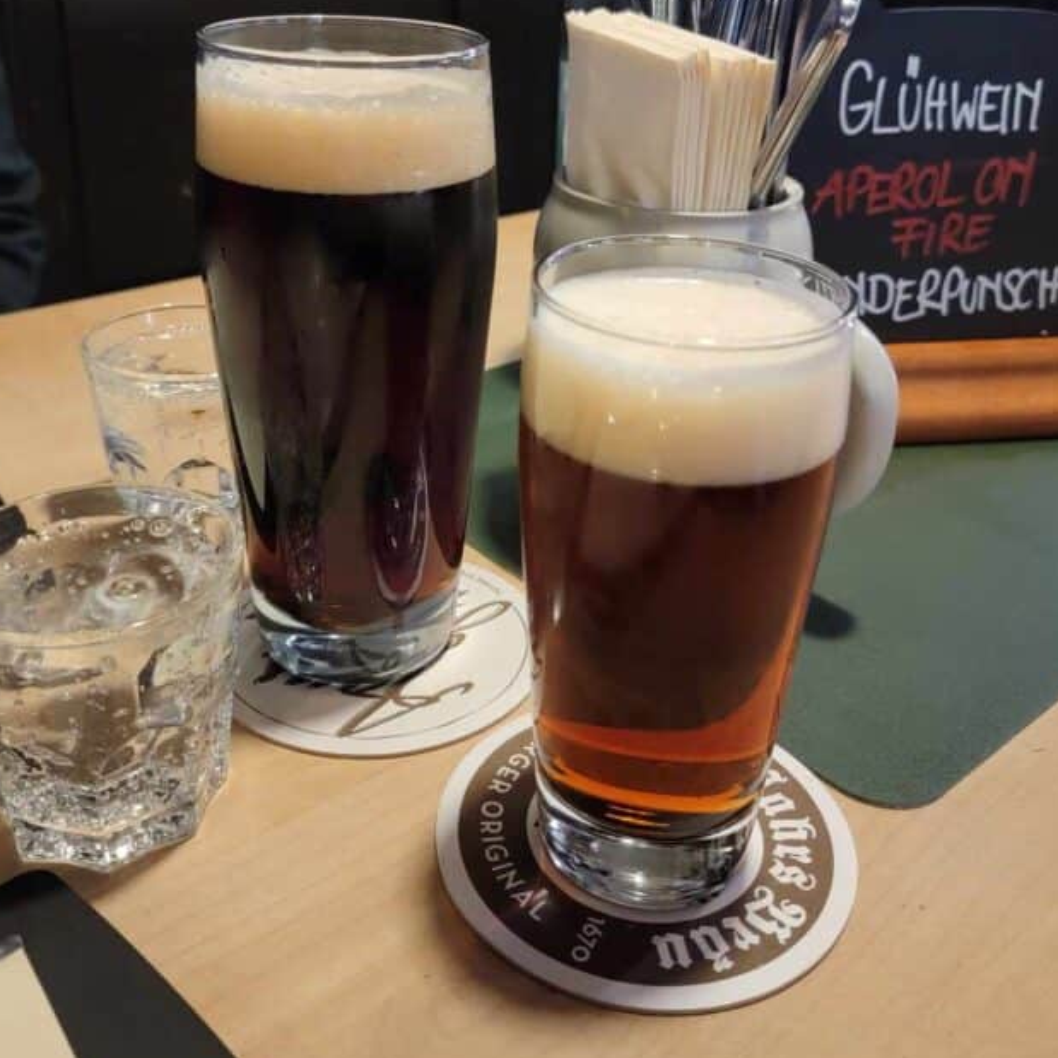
| the beer coaster near (648,944) to the surface at (318,775) straight line (inches) | 4 |
| the wooden sign stand near (995,388) camera depth (inches) | 26 |
| distance from the wooden sign stand near (995,388) to the tall beer glass near (349,320) (inches) | 12 |
| measured distance the surface at (831,640) to the surface at (161,686) (inches) | 8 |
| the tall beer glass near (349,320) distance from lens (inches) | 18 |
| farther from viewpoint the surface at (597,359) vs the surface at (318,775) | surface at (318,775) |
